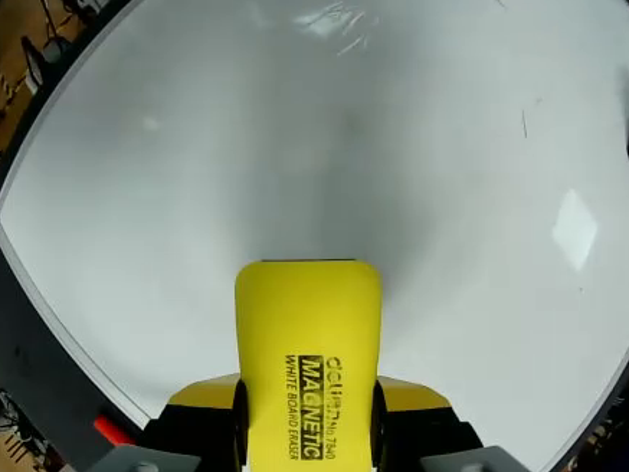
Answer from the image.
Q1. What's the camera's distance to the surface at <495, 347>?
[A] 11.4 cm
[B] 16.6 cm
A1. B

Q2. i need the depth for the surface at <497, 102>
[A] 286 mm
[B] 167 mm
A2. B

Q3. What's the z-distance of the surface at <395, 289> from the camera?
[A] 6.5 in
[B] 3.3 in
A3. A

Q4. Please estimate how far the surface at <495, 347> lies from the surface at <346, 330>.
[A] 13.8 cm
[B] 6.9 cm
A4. A

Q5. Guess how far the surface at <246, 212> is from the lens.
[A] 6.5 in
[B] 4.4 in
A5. A

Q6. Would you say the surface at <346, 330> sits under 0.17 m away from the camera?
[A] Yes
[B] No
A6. A

